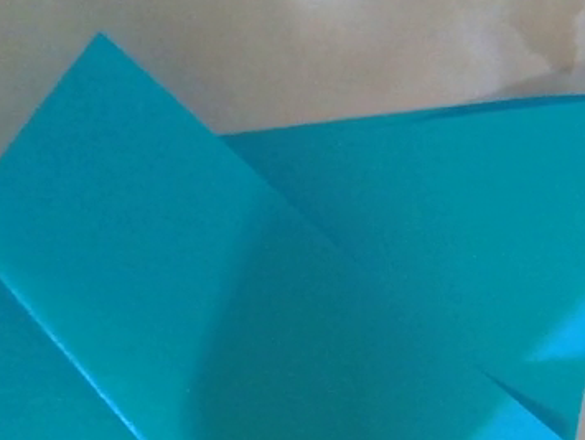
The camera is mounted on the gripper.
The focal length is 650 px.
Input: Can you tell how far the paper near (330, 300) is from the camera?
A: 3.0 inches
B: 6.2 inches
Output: A
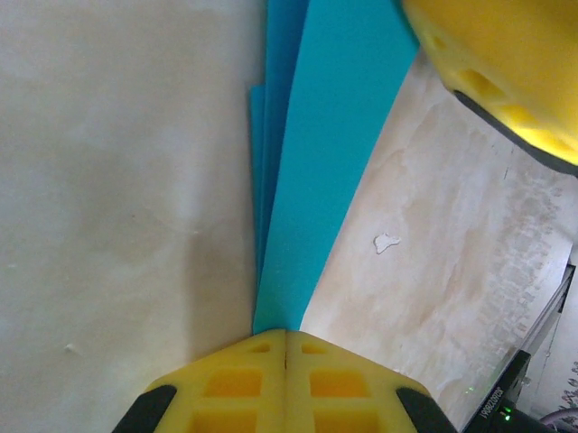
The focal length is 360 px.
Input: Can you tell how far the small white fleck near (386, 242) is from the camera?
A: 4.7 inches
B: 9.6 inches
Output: A
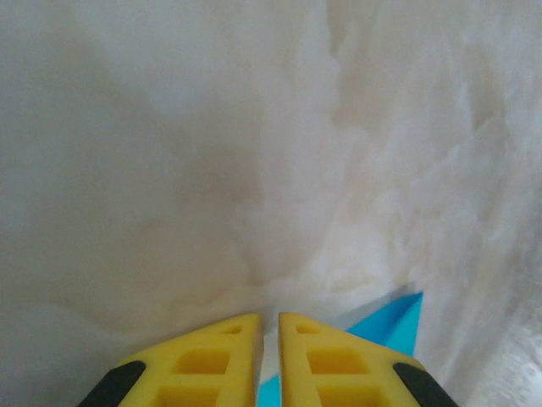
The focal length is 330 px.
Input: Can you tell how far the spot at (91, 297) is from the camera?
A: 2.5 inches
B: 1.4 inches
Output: A
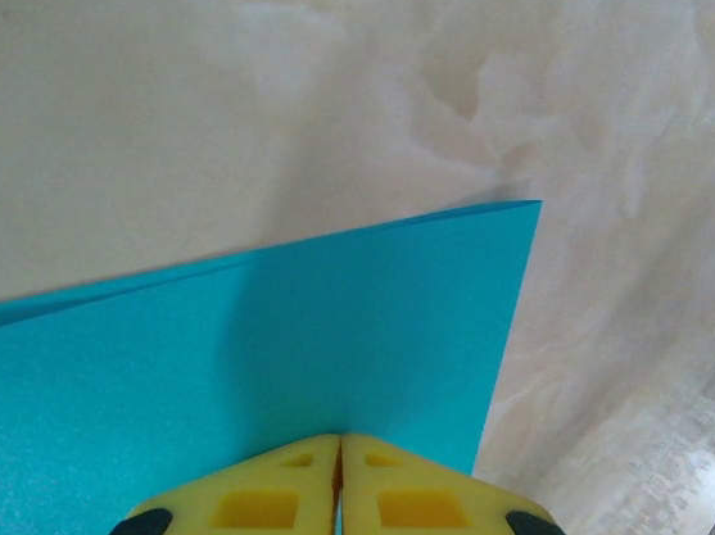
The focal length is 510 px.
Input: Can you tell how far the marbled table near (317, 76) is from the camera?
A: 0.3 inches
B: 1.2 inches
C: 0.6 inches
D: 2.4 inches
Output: D
